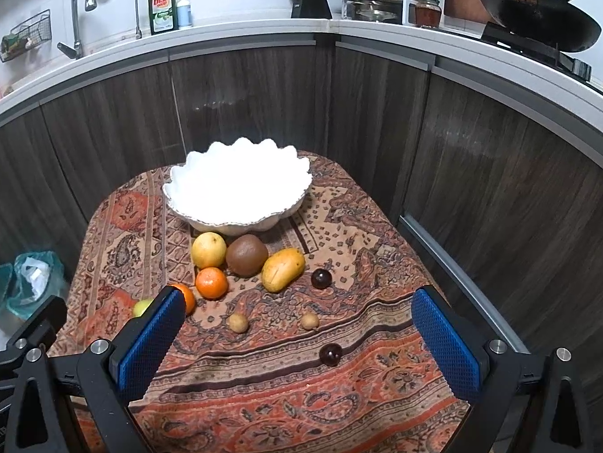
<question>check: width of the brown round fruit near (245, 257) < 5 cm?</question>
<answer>no</answer>
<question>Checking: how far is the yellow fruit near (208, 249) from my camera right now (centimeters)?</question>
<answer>Somewhere near 37.7 cm.</answer>
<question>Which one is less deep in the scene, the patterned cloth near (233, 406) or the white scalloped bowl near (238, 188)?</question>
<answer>the patterned cloth</answer>
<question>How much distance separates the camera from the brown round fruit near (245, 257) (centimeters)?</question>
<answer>38.4 cm or so.</answer>
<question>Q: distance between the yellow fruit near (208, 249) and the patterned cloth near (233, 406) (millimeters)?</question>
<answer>Roughly 218 mm.</answer>
